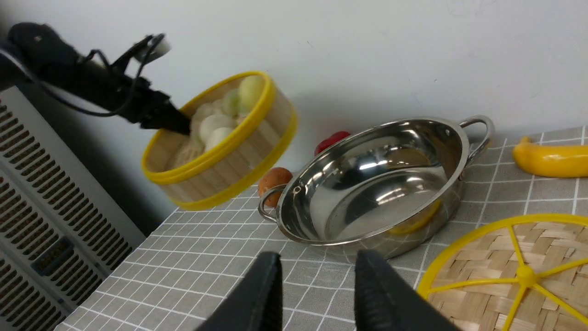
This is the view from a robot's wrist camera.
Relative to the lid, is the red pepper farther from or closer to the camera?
farther
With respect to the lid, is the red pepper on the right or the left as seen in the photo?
left
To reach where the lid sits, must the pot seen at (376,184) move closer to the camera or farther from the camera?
closer
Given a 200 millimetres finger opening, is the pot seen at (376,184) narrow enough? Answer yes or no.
No
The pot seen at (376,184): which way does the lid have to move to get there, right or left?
left
